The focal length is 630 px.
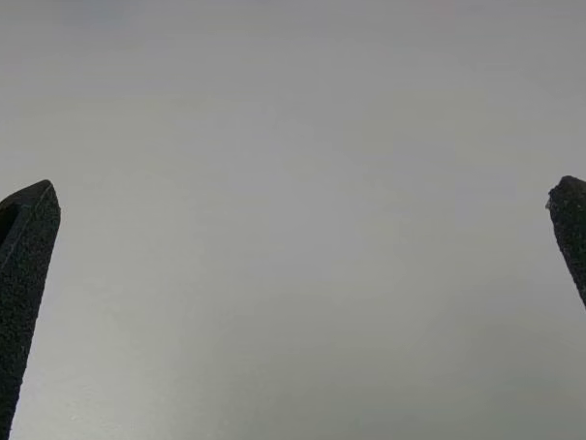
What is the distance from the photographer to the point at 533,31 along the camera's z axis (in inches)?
16.03

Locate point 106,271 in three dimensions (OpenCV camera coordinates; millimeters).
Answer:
(-80, 22, 263)

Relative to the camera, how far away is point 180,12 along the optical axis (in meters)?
0.425

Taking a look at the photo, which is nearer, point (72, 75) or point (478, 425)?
point (478, 425)

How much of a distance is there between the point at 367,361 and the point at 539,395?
6.1 cm

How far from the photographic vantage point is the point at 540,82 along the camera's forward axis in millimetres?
365

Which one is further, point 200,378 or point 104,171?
point 104,171

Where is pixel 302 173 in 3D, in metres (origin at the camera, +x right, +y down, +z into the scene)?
(0.004, -0.023, 0.308)

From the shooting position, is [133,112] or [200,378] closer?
[200,378]

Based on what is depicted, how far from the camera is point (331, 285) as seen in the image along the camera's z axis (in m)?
0.259

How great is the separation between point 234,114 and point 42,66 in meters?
0.133

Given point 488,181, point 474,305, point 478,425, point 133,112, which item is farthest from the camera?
point 133,112

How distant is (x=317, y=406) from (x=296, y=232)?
0.279ft

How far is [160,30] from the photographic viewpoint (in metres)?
0.408

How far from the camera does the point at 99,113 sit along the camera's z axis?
1.124ft

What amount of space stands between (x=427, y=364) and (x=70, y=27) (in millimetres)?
322

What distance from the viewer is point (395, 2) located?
0.436 m

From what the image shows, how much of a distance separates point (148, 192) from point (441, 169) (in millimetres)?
143

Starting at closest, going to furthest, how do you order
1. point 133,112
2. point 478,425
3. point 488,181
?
point 478,425
point 488,181
point 133,112

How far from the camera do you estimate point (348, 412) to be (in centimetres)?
22.0

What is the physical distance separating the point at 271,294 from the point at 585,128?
198mm

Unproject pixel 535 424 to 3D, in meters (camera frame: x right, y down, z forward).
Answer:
(0.083, 0.070, 0.218)

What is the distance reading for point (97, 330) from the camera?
24.2cm
